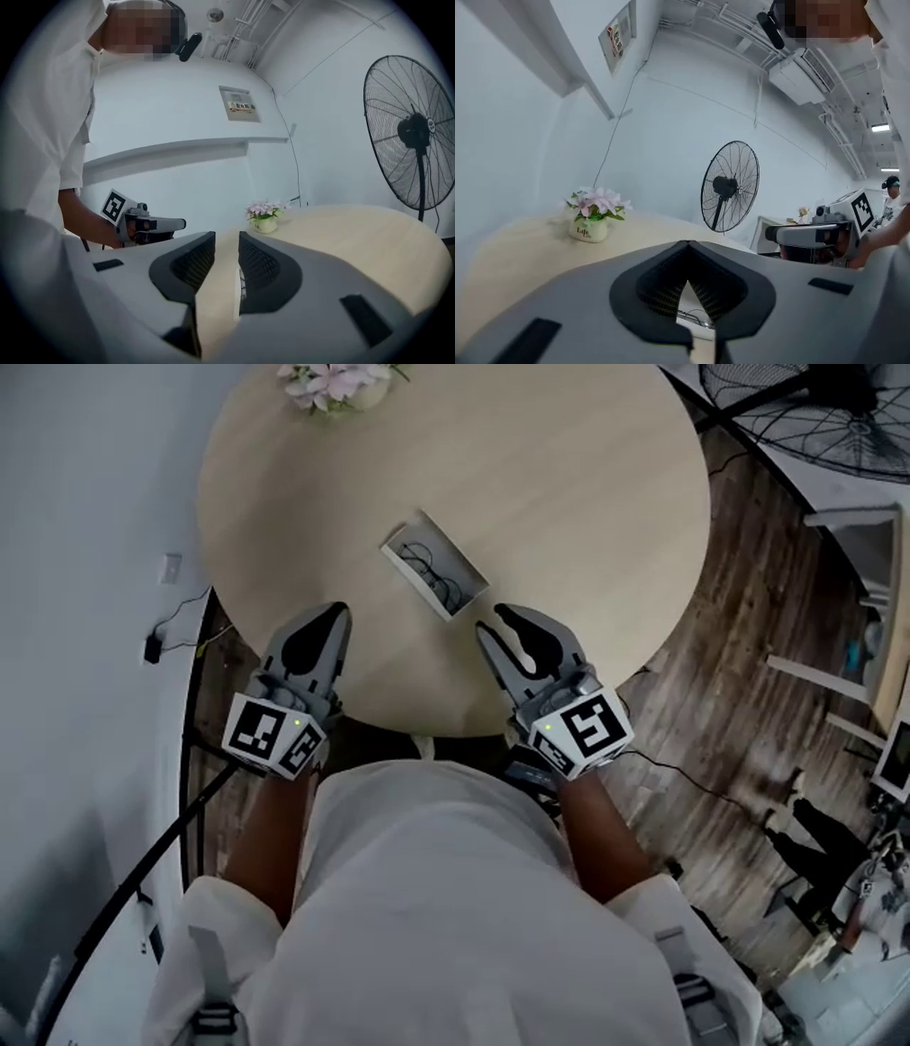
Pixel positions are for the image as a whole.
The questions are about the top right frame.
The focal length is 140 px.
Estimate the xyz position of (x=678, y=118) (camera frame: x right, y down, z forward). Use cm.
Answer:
(-4.9, -80.6, 160.6)

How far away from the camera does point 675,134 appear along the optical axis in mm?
1618

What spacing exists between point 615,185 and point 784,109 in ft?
10.244

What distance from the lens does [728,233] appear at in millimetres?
1935

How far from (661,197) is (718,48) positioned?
99.18 inches

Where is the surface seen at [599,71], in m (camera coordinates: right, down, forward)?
(-0.572, -0.745, 0.666)

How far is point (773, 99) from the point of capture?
1.918 m

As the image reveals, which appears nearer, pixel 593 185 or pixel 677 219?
pixel 677 219

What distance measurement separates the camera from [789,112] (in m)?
2.038

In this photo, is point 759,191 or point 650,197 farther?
point 759,191

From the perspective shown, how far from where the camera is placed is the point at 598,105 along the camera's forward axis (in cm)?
95.0

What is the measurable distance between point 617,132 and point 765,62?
8.590 feet

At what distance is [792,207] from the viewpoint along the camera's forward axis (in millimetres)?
2265

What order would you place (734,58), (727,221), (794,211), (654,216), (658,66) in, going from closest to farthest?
(654,216) → (727,221) → (658,66) → (734,58) → (794,211)

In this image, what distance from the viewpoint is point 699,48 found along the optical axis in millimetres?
1520

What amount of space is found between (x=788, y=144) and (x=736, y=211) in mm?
1990

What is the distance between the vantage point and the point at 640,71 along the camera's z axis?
1.395 meters

